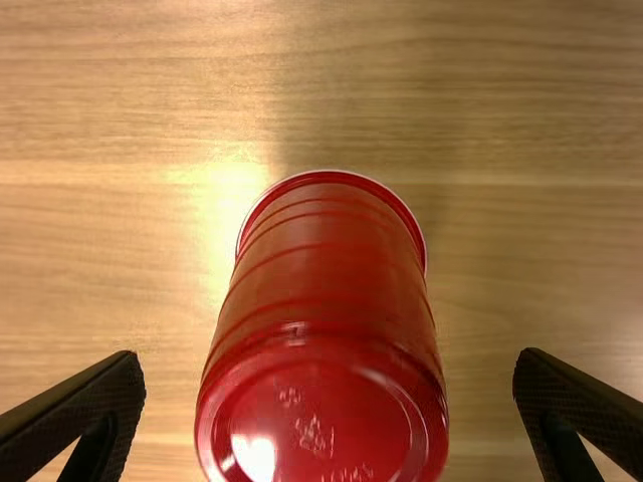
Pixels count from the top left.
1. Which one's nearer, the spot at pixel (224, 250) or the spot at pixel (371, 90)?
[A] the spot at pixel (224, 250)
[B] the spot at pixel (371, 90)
[B] the spot at pixel (371, 90)
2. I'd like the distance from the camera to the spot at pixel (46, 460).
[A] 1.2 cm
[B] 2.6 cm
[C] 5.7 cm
[C] 5.7 cm
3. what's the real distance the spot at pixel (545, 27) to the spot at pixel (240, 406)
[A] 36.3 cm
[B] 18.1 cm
[B] 18.1 cm
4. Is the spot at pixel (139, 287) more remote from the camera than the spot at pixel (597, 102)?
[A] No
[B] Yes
[B] Yes
